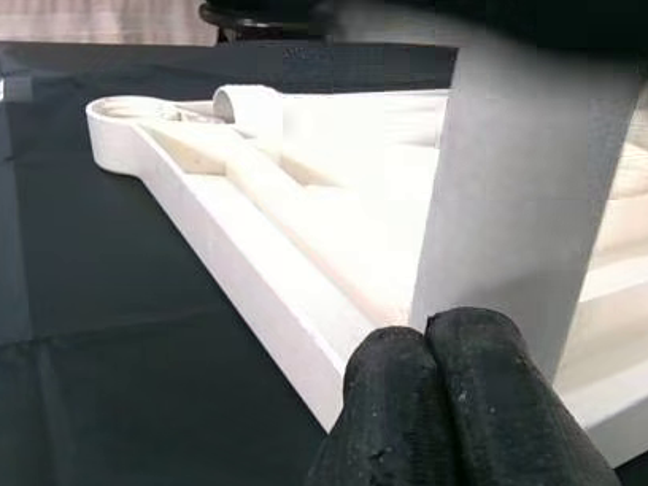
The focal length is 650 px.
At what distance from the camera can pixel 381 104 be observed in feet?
1.366

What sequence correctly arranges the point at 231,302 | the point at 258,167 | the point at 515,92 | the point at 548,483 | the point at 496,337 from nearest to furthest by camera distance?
the point at 548,483, the point at 496,337, the point at 515,92, the point at 231,302, the point at 258,167

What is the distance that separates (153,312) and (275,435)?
8.5 cm

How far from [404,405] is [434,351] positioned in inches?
0.70

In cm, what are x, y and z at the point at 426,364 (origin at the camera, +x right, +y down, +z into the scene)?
(1.3, 1.5, 7.8)

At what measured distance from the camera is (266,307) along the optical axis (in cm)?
23.2

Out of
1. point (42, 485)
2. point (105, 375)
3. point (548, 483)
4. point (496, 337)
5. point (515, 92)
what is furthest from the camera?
point (105, 375)

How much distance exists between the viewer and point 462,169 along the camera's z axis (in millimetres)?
114

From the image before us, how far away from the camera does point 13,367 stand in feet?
0.748

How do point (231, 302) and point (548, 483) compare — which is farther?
point (231, 302)

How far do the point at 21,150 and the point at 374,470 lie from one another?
39.3cm

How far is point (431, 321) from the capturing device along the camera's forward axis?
10.1cm

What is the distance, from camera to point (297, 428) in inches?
8.24

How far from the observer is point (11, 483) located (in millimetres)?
184

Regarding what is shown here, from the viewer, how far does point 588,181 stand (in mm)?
110

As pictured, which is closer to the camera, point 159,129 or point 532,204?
point 532,204

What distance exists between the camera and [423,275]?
0.419 ft

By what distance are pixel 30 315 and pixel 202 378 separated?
77 millimetres

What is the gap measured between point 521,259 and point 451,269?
1.3 centimetres

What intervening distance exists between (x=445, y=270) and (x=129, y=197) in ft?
0.874

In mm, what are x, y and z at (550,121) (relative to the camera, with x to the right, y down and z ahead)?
(37, -20, 104)

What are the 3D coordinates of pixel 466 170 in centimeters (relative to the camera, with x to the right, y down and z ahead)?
(2.5, -1.3, 11.4)
